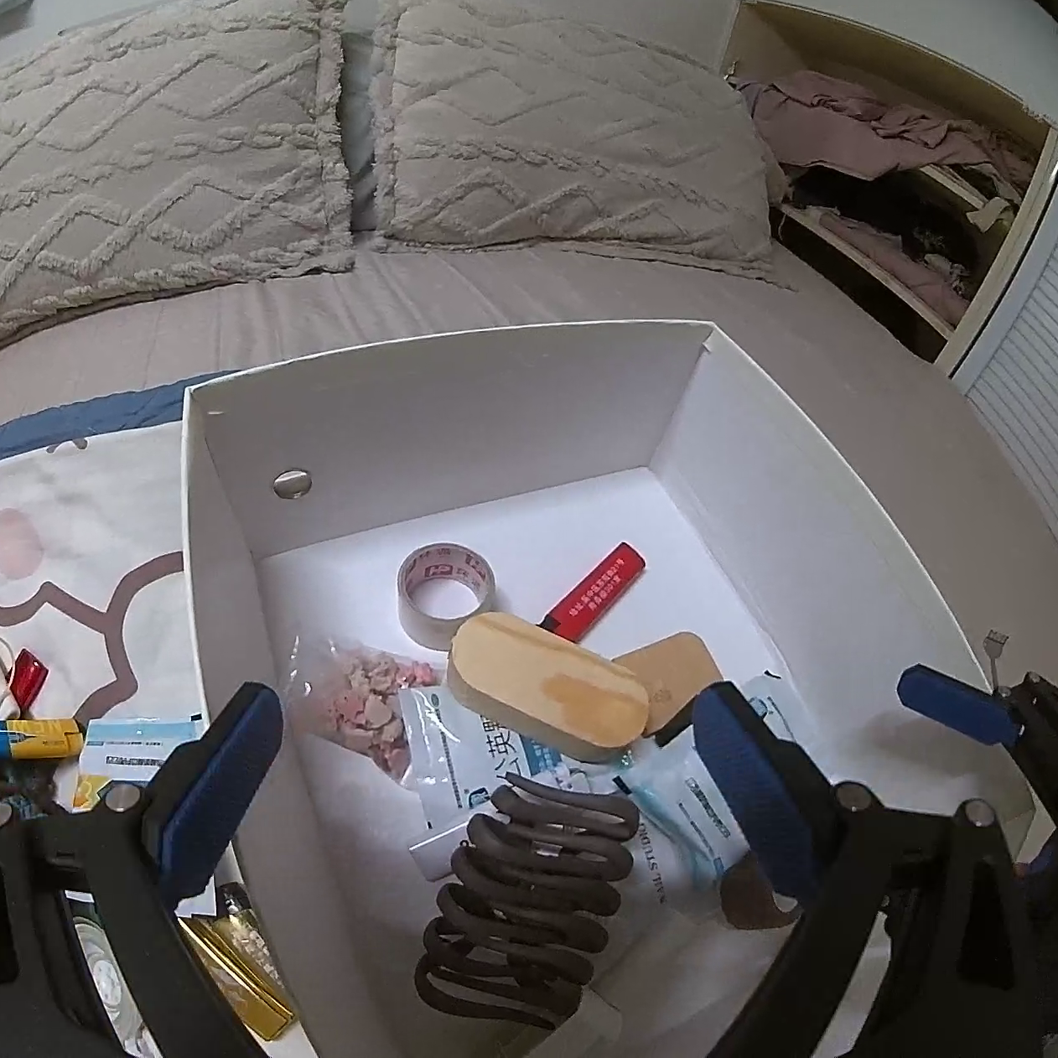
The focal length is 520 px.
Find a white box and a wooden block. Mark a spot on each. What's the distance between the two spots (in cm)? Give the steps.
White box: pixel (541, 447), depth ≈ 27.3 cm
Wooden block: pixel (510, 670), depth ≈ 19.8 cm
Difference in the image plane ≈ 10.4 cm
Depth difference = 27.3 - 19.8 = 7.5 cm
Straight-line distance = √(difference in the image plane² + depth difference²) = √(10.4² + 7.5²) = 12.8 cm
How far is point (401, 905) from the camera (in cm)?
16.8
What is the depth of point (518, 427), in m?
0.253
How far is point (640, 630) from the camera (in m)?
0.257
